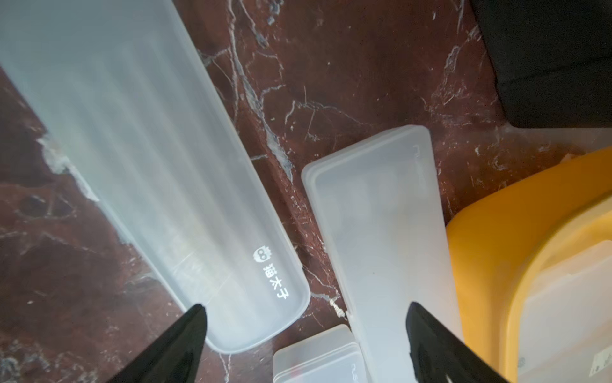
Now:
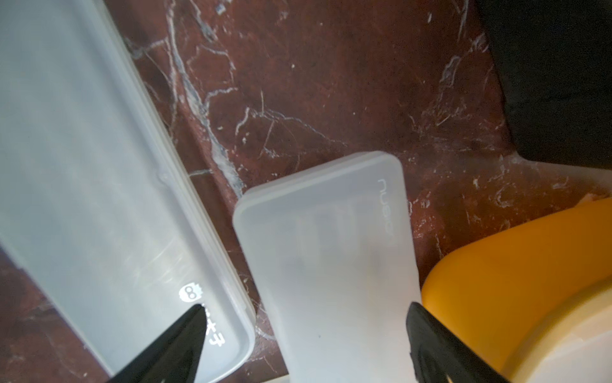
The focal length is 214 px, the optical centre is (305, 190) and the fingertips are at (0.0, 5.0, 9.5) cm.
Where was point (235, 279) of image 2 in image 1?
[290, 245]
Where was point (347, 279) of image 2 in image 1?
[391, 230]
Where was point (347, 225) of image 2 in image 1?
[390, 185]
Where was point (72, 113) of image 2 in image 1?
[161, 112]
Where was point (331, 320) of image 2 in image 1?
[380, 264]
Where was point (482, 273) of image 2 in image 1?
[490, 219]
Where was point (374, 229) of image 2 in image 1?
[410, 186]
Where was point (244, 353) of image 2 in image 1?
[302, 306]
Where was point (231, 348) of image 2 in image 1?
[292, 301]
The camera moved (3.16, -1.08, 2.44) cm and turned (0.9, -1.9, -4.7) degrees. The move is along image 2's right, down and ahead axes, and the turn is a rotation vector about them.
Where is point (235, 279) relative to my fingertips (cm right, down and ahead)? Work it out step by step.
Same point in image 1: (290, 245)
Lens distortion: small
Corrected for the turn = (290, 245) rotated by (-0.9, 1.9, 4.7) degrees = (292, 247)
Parallax in x = 292 - 235 = 57 px
Pixels from centre = 292 - 305 = -13 px
Depth = (focal length * move right - pixels from centre * move ahead) / parallax = (214 * 3.16 - (-13) * 2.44) / 57 = (676.24 - (-31.72)) / 57 = 707.96 / 57 = 12.4 cm
Right of the camera ~ -4.1 cm
Down from the camera ~ 4.8 cm
Offset = (right, down, depth) - fingertips = (-4.1, 4.8, 12.4) - (0.0, 5.0, 9.5) = (-4.1, -0.2, 2.9) cm
Between the fingers? no
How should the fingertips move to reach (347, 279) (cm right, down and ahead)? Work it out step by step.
Same point in image 1: (391, 230)
Lens distortion: small
Corrected for the turn = (391, 230) rotated by (-0.9, 1.9, 4.7) degrees = (396, 241)
Parallax in x = 396 - 347 = 49 px
Pixels from centre = 396 - 305 = 91 px
Depth = (focal length * move right - pixels from centre * move ahead) / parallax = (214 * 3.16 - 91 * 2.44) / 49 = (676.24 - 222.04) / 49 = 454.2 / 49 = 9.3 cm
Right of the camera ~ 1.8 cm
Down from the camera ~ 3.6 cm
Offset = (right, down, depth) - fingertips = (1.8, 3.6, 9.3) - (0.0, 5.0, 9.5) = (1.8, -1.4, -0.2) cm
Between the fingers? maybe
